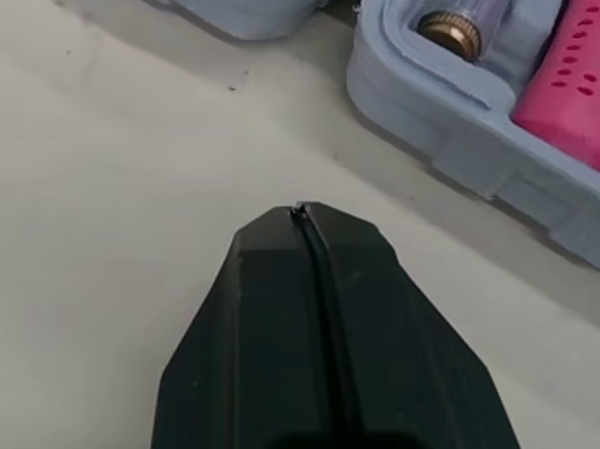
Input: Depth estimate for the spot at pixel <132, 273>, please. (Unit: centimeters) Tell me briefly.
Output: Depth: 11.8cm.
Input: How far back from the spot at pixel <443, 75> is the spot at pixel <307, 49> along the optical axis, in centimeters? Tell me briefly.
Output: I'd say 2.5cm.
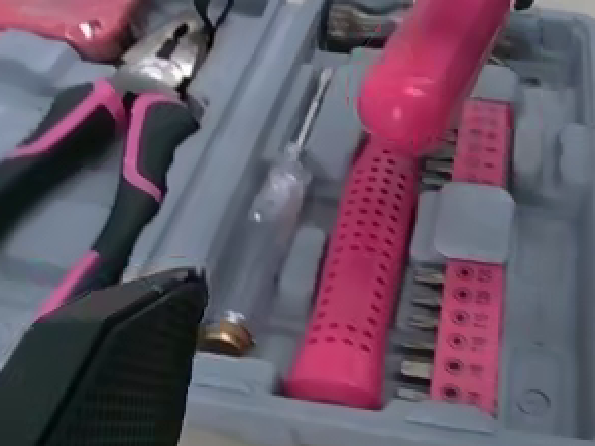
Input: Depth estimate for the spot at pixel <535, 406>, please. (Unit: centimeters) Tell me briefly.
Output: Depth: 19.5cm.
